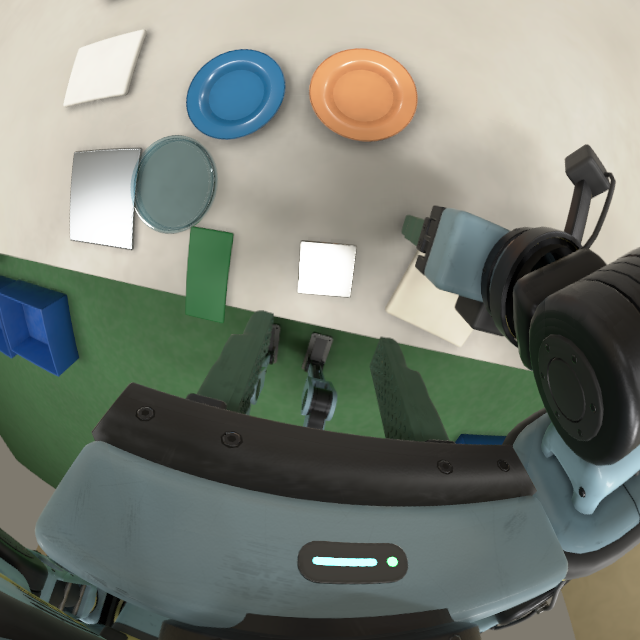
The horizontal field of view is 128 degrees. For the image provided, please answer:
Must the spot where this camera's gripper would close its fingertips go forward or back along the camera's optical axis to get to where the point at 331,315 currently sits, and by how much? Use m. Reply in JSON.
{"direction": "forward", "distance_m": 0.158}

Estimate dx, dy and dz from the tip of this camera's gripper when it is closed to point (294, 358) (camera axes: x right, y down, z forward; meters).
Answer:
(-0.117, 0.163, 1.133)

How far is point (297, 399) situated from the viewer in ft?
4.561

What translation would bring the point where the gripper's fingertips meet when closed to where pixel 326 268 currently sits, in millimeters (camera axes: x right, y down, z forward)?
(4, -63, 132)

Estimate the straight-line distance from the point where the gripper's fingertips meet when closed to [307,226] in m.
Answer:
0.157

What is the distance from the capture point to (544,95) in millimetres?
181

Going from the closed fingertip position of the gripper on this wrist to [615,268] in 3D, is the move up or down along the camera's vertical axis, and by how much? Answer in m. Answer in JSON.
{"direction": "up", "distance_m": 0.029}

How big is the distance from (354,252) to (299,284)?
65mm

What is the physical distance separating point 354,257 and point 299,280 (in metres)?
0.061

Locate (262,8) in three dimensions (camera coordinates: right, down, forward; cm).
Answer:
(-5.9, -32.0, 16.4)

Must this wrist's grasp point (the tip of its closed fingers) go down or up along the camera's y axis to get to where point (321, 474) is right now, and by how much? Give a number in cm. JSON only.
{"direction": "down", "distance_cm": 2.0}

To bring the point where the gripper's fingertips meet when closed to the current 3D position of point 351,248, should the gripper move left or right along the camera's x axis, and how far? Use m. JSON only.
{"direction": "right", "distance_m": 0.029}

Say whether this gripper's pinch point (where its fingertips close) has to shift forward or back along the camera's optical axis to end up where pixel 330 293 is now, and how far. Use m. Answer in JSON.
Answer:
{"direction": "forward", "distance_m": 0.144}

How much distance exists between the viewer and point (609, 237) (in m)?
0.242

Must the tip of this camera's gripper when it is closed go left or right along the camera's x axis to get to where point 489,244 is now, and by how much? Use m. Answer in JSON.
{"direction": "right", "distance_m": 0.093}

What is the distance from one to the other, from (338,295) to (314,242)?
0.199 ft

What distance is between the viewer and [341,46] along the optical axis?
0.187 metres

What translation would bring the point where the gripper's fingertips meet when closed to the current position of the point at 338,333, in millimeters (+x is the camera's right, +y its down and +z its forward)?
(77, 47, 1070)

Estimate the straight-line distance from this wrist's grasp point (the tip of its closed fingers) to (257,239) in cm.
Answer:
16.8

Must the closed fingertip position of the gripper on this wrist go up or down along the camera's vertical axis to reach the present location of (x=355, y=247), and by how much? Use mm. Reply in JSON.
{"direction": "up", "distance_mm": 82}
